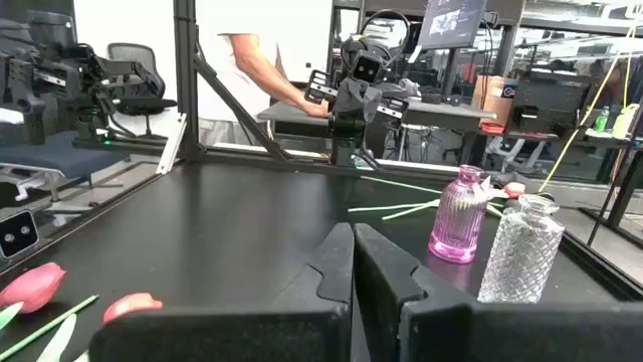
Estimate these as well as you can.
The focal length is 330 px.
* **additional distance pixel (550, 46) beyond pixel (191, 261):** 3076 millimeters.
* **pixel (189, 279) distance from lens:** 361 millimeters.
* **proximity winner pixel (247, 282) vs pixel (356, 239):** Pixel (356, 239).
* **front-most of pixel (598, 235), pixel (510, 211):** Pixel (510, 211).
